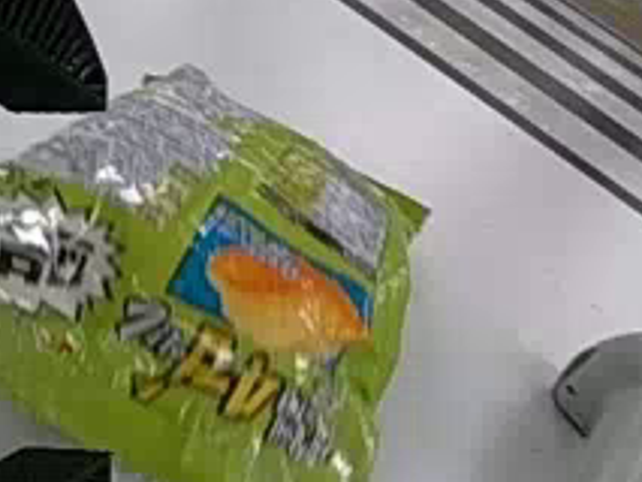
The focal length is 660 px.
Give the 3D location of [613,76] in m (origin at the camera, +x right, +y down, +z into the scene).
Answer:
(2.039, -1.144, 4.538)

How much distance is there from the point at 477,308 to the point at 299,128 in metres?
0.181

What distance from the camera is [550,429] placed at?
1.081 ft

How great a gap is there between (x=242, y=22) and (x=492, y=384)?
0.376 meters

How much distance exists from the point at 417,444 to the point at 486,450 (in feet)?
0.124

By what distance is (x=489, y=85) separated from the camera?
3.216 meters

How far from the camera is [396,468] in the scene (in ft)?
0.898

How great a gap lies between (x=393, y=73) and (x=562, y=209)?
19.9cm

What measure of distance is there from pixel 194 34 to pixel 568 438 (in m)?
0.388

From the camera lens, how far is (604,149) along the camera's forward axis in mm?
3260

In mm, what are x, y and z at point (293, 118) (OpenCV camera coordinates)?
(-19, -87, 475)

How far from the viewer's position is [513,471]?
29.8 centimetres

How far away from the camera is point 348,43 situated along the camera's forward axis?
0.625m

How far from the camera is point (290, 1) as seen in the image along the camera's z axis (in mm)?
646

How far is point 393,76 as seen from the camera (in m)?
0.610

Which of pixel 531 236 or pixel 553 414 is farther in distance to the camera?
pixel 531 236

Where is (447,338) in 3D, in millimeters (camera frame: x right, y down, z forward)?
(69, 54, 353)

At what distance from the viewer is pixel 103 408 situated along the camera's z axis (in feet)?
0.758

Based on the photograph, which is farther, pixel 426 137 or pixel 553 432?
pixel 426 137

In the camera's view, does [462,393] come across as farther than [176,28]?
No

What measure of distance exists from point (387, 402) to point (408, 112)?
0.321 meters
